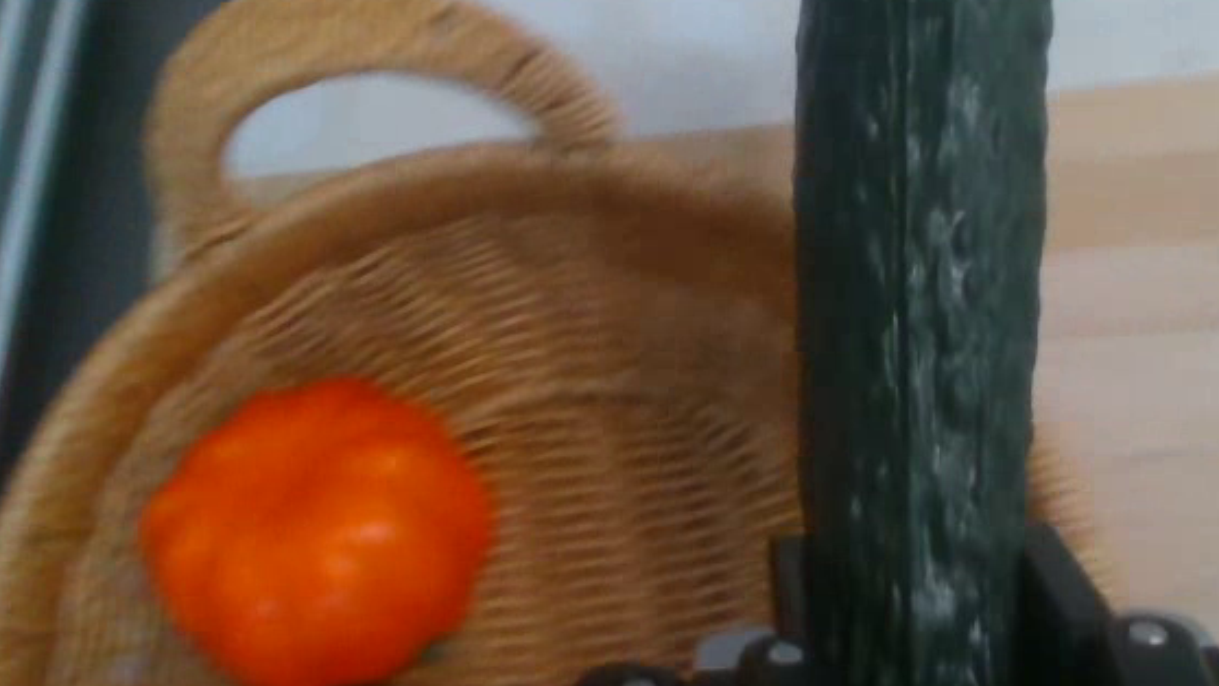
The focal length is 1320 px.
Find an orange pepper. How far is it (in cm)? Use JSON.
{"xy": [317, 527], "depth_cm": 29.3}
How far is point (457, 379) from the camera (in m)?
0.334
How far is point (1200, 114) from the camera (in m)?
0.333
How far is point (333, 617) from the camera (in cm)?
29.3
